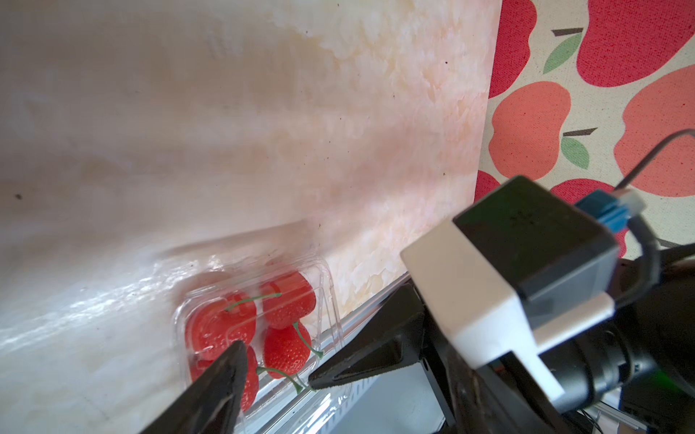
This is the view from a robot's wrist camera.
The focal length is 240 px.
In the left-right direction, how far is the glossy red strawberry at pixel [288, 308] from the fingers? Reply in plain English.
Roughly 3.8 cm left.
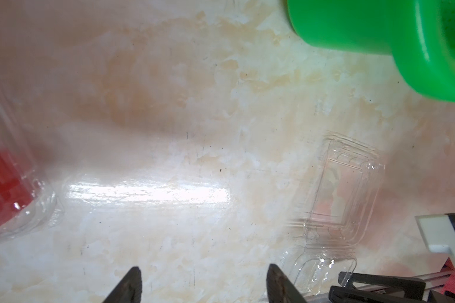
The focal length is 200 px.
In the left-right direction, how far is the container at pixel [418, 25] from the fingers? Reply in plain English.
Roughly 7.3 cm right.
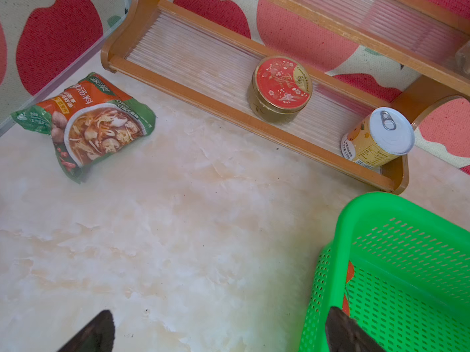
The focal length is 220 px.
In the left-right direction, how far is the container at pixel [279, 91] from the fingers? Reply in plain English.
Roughly 9.8 cm right.
